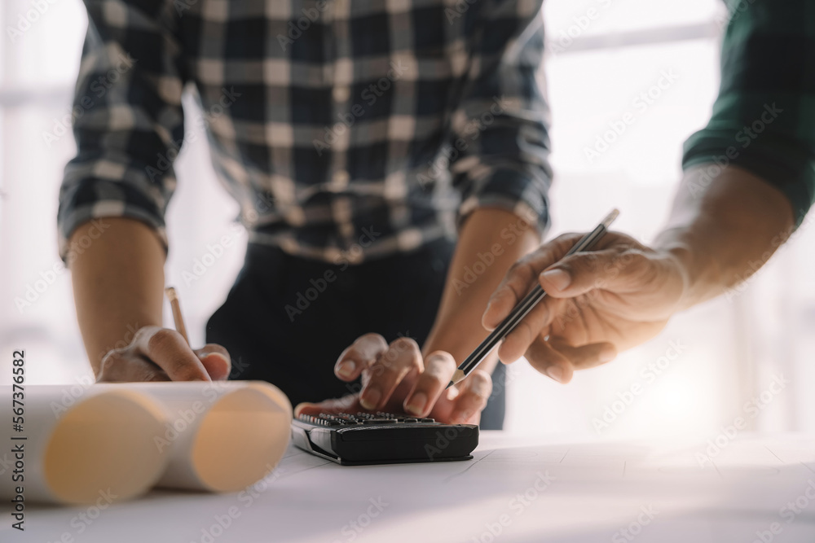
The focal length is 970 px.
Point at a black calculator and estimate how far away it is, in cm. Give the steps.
Location: (383, 439)
Endpoints: (292, 434), (477, 442)
Size in pixels = √((477 - 292)² + (442 - 434)²) = 185 px
True size ≈ 12.6 cm
Depth = focal length · true size / size in pixels = 970 · 12.6 / 185 = 66.1 cm
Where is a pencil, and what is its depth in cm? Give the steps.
Location: (525, 307)
Endpoints: (447, 387), (618, 211)
Size in pixels = √((618 - 447)² + (387 - 211)²) = 245 px
True size ≈ 19.6 cm
Depth = focal length · true size / size in pixels = 970 · 19.6 / 245 = 77.6 cm
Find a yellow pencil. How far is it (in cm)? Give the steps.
Location: (177, 313)
Endpoints: (168, 286), (187, 344)
Size in pixels = √((187 - 168)² + (344 - 286)²) = 61 px
True size ≈ 5.1 cm
Depth = focal length · true size / size in pixels = 970 · 5.1 / 61 = 81.1 cm
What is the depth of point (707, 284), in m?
0.86
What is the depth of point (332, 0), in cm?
99.2
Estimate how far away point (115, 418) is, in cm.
54.8
